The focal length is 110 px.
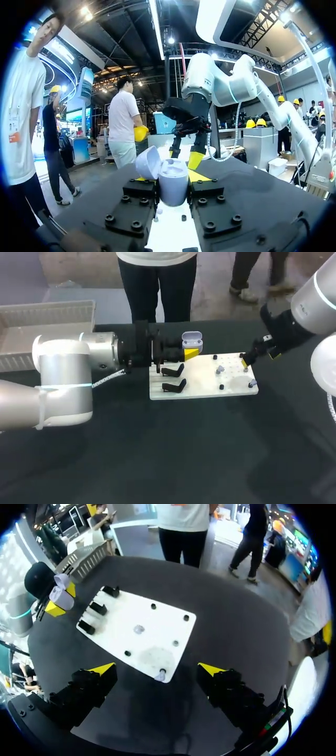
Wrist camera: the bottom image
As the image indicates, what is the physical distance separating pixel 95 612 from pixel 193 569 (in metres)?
0.329

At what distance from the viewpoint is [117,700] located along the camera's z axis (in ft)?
0.613

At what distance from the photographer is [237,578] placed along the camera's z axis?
1167 mm

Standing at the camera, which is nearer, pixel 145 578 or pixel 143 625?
pixel 143 625

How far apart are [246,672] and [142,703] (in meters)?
0.233

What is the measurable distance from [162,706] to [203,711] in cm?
8.4

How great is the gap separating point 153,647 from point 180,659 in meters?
0.058

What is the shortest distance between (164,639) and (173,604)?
0.091 m

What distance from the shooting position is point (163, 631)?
234 millimetres

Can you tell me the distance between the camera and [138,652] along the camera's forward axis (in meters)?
0.221

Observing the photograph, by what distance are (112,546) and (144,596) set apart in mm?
2167

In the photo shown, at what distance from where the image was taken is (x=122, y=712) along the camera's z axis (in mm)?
175

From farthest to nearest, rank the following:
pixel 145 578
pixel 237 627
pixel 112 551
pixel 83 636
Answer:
1. pixel 112 551
2. pixel 145 578
3. pixel 83 636
4. pixel 237 627

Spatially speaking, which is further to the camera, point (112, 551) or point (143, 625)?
point (112, 551)

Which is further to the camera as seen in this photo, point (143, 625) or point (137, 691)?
point (143, 625)

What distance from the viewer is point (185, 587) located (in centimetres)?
28.4

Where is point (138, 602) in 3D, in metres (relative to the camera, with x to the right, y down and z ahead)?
(-0.058, -0.061, 0.271)

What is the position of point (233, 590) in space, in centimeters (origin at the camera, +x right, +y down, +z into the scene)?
(21.4, -10.6, 26.6)

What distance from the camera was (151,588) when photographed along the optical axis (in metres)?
0.292

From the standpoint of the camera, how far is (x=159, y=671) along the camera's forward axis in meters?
0.201

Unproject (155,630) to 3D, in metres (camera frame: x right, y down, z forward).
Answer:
(-0.014, 0.008, 0.236)

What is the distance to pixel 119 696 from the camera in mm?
191

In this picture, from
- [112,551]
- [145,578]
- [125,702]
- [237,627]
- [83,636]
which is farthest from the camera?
[112,551]
